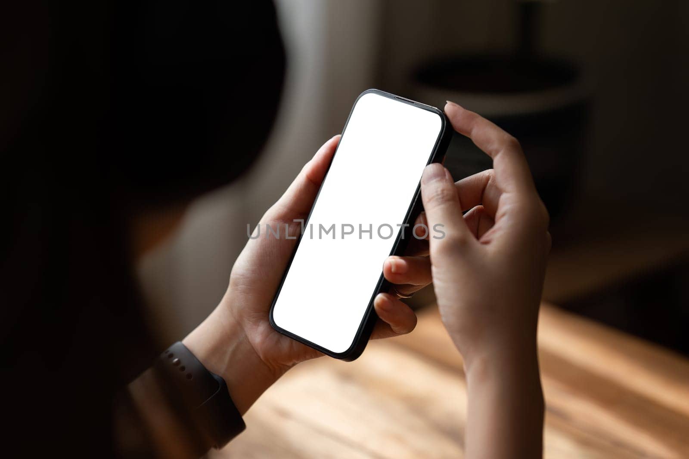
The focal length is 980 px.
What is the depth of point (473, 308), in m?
0.44
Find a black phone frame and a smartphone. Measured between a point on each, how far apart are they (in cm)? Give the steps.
Black phone frame: pixel (397, 245), depth ≈ 51.0 cm
Smartphone: pixel (359, 223), depth ≈ 52.7 cm
Gap across the image ≈ 2.3 cm
Depth gap = 52.7 - 51.0 = 1.7 cm
Distance = √(gap across the image² + depth gap²) = √(2.3² + 1.7²) = 2.9 cm
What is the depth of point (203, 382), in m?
0.55
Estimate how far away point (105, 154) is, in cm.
37.7
